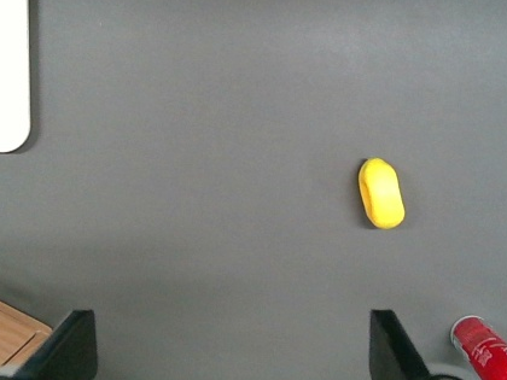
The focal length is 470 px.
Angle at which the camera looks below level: 80°
